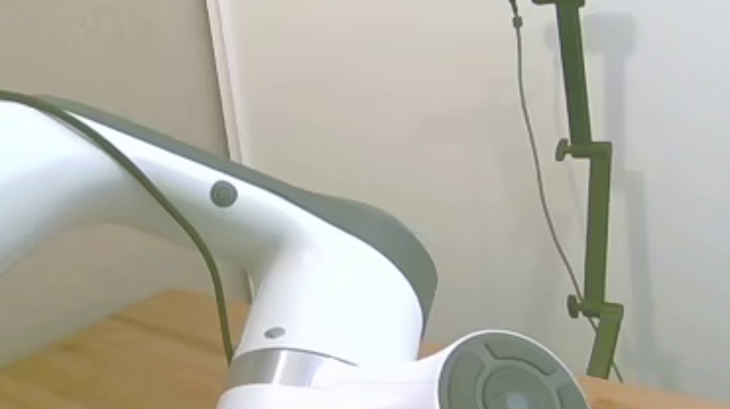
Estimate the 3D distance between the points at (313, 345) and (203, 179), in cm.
10.1
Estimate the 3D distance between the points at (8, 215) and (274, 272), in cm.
14.6
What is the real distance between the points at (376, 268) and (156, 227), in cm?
12.0
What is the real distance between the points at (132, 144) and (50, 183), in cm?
5.3
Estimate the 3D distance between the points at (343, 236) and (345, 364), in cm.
7.7
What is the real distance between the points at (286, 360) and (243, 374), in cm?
2.5
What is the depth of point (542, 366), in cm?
33.7
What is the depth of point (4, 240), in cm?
33.3
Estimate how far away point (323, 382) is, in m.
0.36
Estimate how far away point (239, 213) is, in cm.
40.6
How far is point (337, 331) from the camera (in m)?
0.38
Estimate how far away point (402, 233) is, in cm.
42.3
